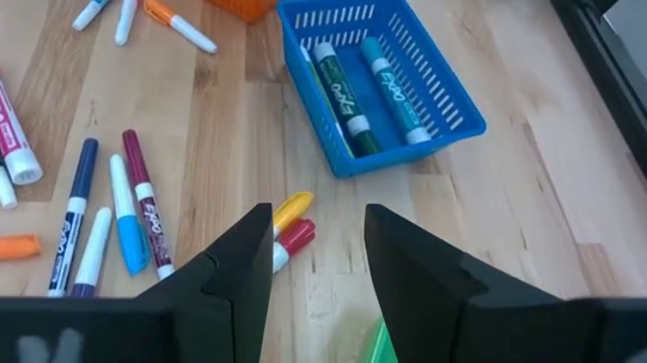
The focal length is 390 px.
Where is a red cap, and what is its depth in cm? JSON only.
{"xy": [298, 235], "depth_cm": 26.3}
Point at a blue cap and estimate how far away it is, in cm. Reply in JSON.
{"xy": [85, 167], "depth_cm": 27.0}
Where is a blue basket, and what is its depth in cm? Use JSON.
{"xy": [343, 17], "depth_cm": 33.9}
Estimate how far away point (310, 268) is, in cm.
26.7
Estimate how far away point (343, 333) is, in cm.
24.9
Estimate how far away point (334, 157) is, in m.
0.28
